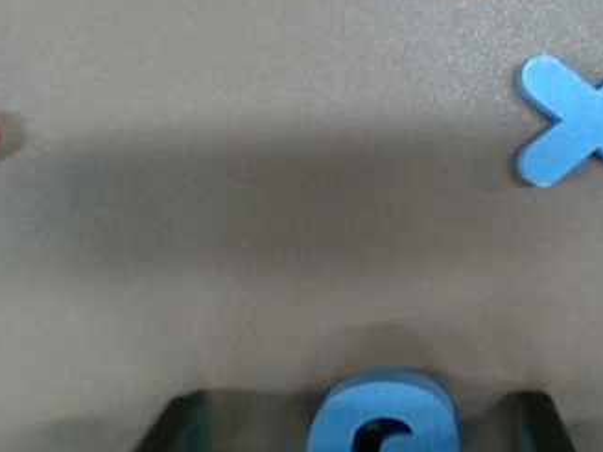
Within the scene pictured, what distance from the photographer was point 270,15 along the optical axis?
0.473ft

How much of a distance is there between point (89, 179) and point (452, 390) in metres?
0.09

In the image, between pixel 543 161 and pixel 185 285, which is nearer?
pixel 543 161

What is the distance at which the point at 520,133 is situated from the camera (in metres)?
0.14

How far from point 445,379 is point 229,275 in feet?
0.16

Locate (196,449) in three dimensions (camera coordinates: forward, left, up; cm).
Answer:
(15.5, 2.1, -4.5)

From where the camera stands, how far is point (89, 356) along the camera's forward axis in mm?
162

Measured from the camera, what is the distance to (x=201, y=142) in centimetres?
15.1

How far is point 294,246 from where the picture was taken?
151 mm

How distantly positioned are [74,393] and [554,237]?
0.11 metres

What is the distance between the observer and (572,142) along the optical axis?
0.13 meters

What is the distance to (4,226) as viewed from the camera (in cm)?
16.1

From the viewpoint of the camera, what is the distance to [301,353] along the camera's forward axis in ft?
0.51

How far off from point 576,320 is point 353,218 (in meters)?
0.05

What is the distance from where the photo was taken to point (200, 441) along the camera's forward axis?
0.522 ft

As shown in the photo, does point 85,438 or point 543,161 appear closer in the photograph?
point 543,161

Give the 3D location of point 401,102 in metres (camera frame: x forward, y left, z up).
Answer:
(0.142, -0.020, 0.025)

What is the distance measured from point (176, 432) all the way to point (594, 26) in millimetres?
115

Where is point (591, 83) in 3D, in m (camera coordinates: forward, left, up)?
(0.135, -0.058, 0.028)

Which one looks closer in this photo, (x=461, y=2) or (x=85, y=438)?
(x=461, y=2)
